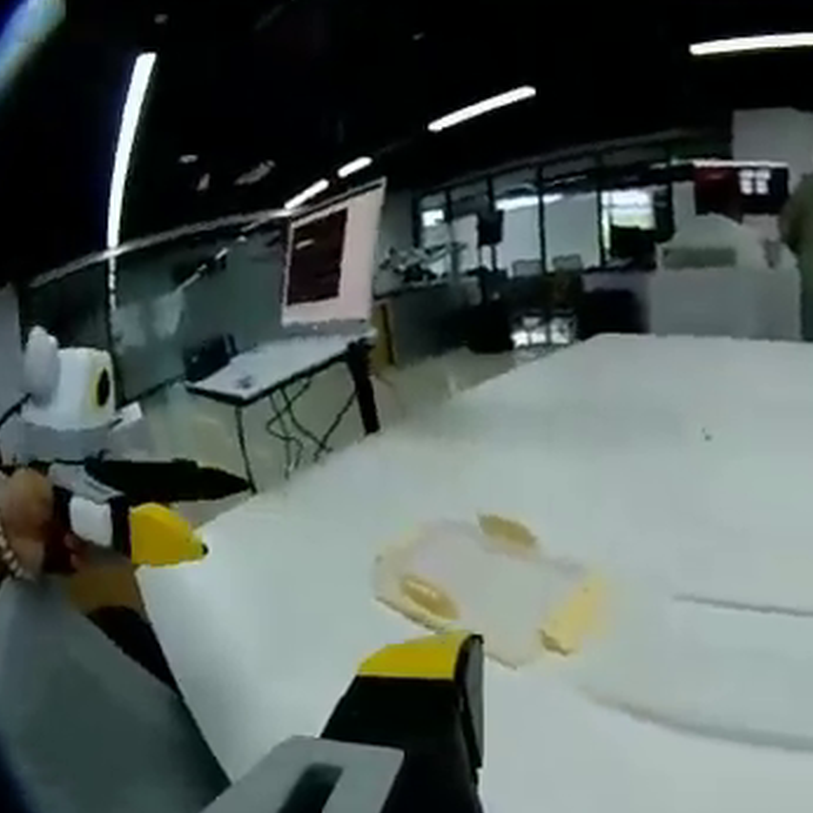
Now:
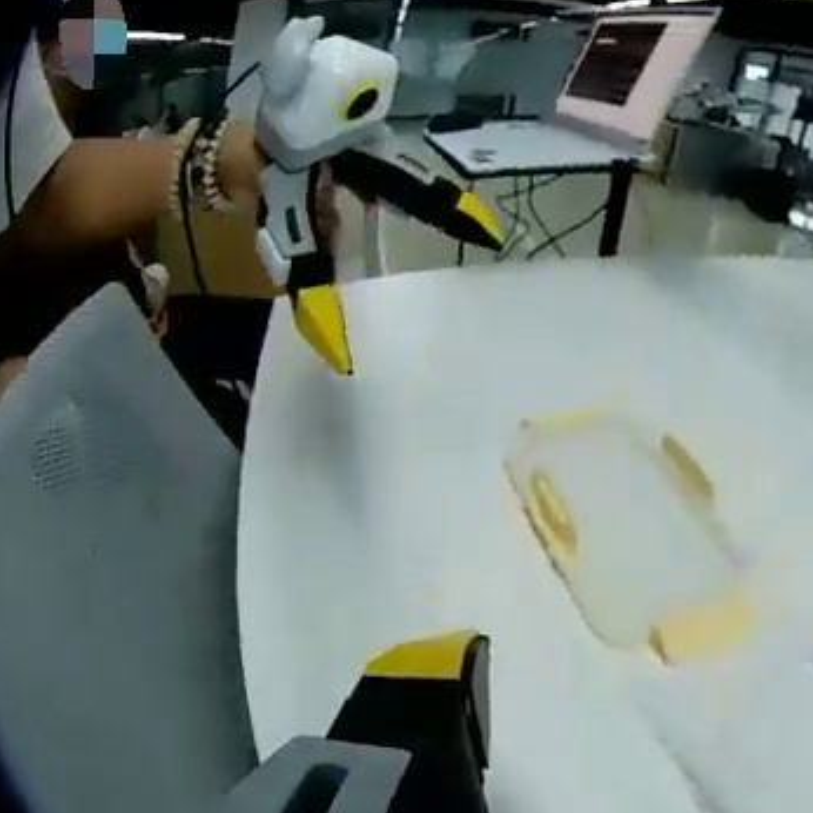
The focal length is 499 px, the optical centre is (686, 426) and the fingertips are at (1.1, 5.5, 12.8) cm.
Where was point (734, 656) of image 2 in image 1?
[612, 625]
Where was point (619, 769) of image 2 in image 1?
[574, 732]
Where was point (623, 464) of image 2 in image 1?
[463, 552]
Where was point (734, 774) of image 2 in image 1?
[659, 692]
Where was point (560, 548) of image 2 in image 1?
[445, 621]
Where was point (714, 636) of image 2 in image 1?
[589, 616]
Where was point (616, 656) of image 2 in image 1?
[526, 670]
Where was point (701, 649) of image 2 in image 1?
[585, 631]
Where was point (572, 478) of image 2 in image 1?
[432, 571]
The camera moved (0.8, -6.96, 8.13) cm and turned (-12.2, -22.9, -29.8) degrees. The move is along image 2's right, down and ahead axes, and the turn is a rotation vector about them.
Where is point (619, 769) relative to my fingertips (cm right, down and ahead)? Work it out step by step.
Same point in image 1: (574, 732)
Lens distortion: too large to triangulate
Estimated depth ≈ 18.7 cm
Right of the camera ≈ -3.1 cm
Down from the camera ≈ 15.7 cm
Offset = (right, down, depth) − fingertips = (-3.1, 15.7, 18.7) − (1.1, 5.5, 12.8) = (-4.2, 10.2, 5.9) cm
Between the fingers? no
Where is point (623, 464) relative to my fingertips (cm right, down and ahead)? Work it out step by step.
Same point in image 1: (463, 552)
Lens distortion: noticeable, but triangulation still works here
Without the rotation = (463, 552) rotated by (12.2, 22.9, 29.8) degrees = (667, 375)
Shift in y = 375 − 464 = -89 px
Pixels from centre = 375 − 426 = -51 px
Depth = (focal length × move down − pixels from centre × move ahead) ÷ shift = (499 × (-6.96) − (-51) × 8.13) ÷ (-89) = (-3473.04 − (-414.63)) ÷ (-89) = -3058.41 ÷ (-89) = 34.4 cm
Right of the camera = (x − centre x) × depth ÷ focal length = (623 − 686) × 34.4 ÷ 499 = -4.3 cm
Down from the camera = (y − centre y) × depth ÷ focal length = (464 − 426) × 34.4 ÷ 499 = 2.6 cm
Offset = (right, down, depth) − fingertips = (-4.3, 2.6, 34.4) − (1.1, 5.5, 12.8) = (-5.4, -2.9, 21.6) cm
Between the fingers? no
